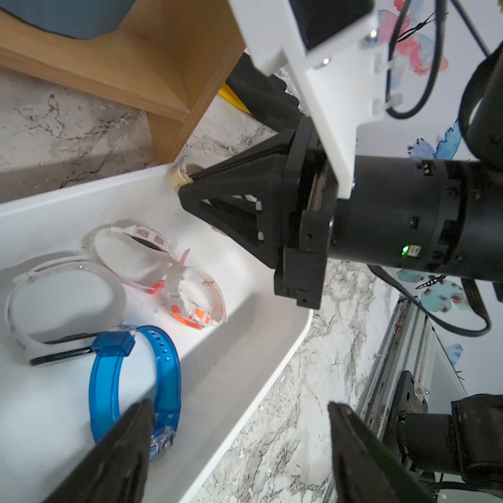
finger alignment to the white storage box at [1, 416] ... left by 12.8 centimeters, then down by 5.2 centimeters
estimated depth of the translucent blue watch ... 16.5 centimeters
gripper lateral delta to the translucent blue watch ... left by 7.3 centimeters
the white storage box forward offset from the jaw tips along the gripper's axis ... 3.7 centimeters
